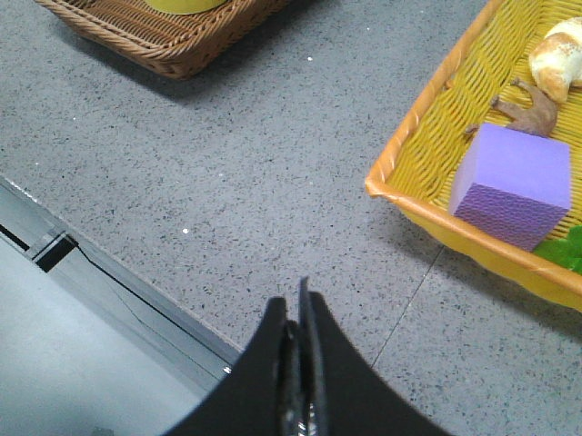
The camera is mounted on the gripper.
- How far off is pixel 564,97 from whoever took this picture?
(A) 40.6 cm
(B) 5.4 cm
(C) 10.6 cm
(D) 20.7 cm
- A
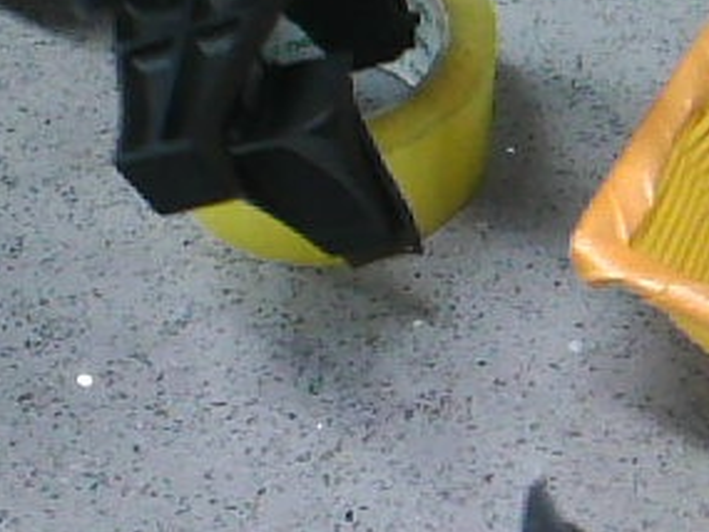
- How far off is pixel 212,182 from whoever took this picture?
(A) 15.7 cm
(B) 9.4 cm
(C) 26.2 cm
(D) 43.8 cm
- C
